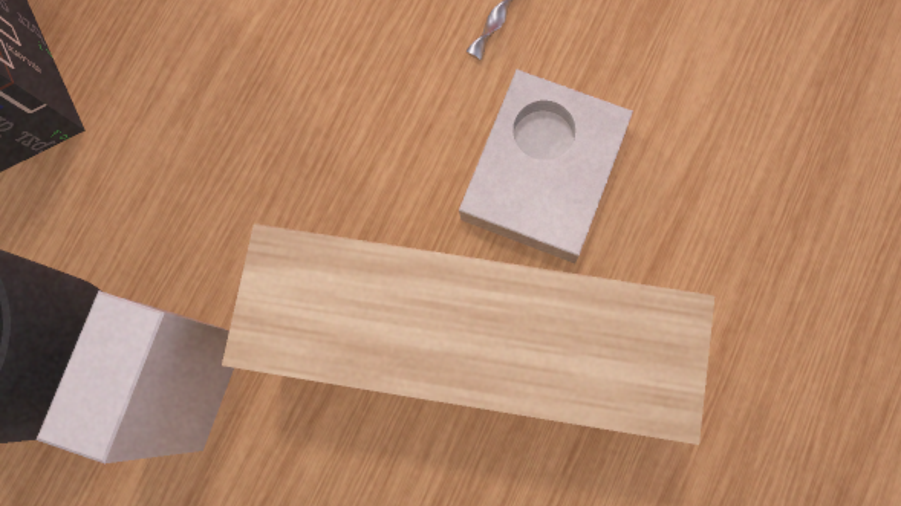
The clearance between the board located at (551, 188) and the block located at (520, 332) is 16 mm.
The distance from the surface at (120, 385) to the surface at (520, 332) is 118 mm.
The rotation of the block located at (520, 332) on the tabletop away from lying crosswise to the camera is 10°.
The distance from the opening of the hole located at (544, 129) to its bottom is 13 mm.
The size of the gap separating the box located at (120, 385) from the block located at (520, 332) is 17 mm.
